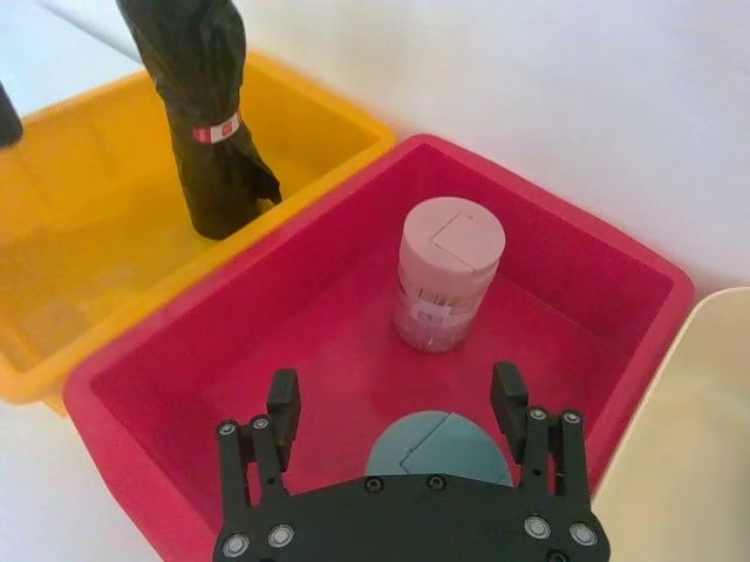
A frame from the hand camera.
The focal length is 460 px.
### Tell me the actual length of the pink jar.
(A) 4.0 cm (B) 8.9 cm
B

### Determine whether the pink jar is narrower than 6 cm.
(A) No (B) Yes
B

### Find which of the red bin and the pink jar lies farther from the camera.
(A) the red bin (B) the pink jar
A

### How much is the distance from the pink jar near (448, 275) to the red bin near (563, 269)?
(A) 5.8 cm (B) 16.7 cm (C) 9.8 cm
C

